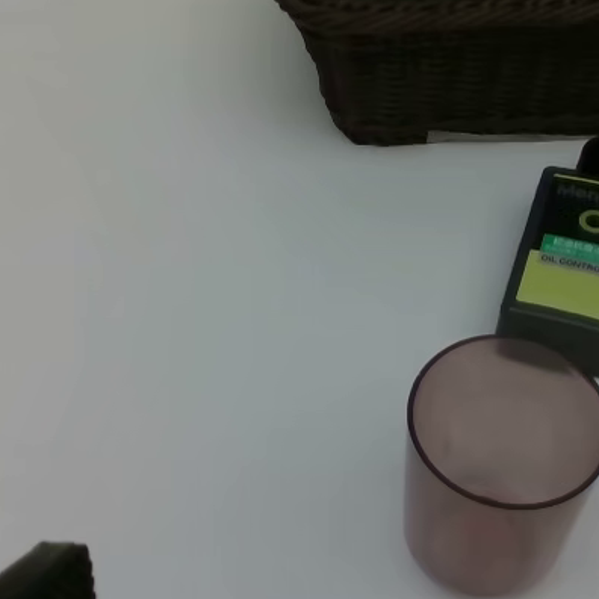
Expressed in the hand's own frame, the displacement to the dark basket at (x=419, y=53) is 2.3cm right, 2.7cm up and 39.3cm forward.
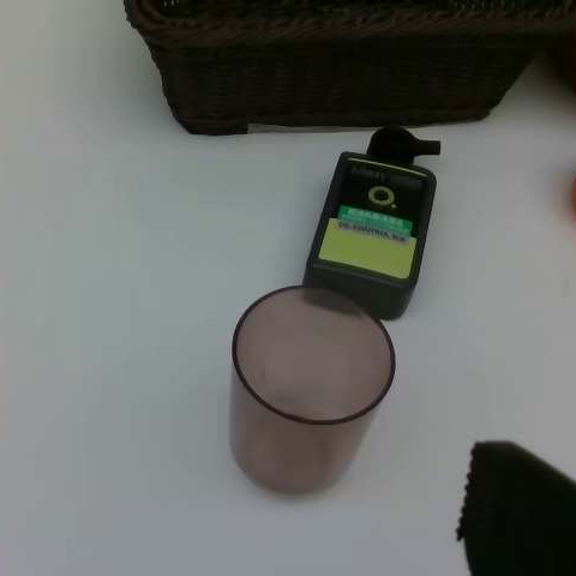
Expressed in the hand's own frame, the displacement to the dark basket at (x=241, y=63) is 2.3cm right, 2.7cm up and 39.3cm forward.
